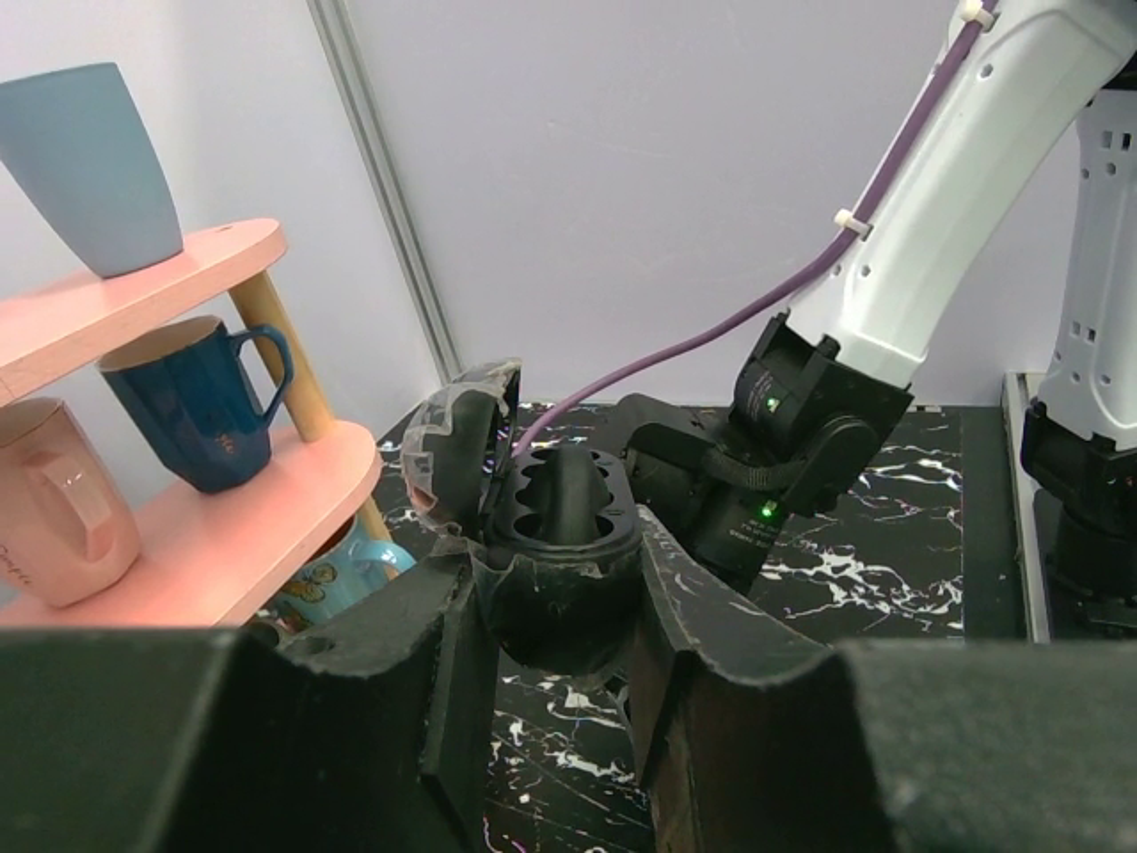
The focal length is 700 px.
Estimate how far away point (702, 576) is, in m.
0.102
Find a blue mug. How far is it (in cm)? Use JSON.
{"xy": [180, 381], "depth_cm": 45.0}
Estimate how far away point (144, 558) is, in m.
0.450
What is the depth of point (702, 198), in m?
0.777
